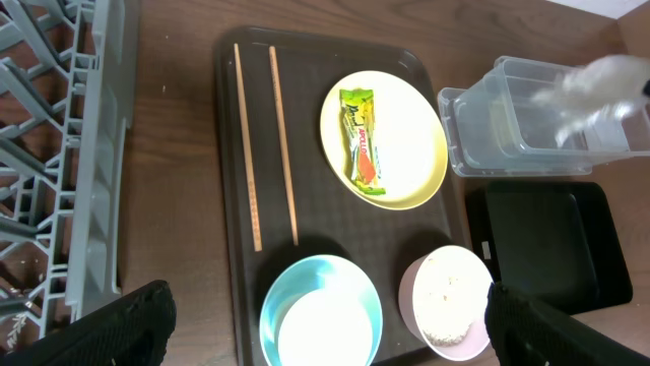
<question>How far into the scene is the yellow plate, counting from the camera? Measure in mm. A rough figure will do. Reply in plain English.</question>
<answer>454 mm or so.</answer>
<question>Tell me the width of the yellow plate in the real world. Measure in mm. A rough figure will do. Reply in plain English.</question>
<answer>Around 185 mm across.</answer>
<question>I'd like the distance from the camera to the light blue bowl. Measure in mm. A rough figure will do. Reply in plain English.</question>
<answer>Somewhere near 314 mm.</answer>
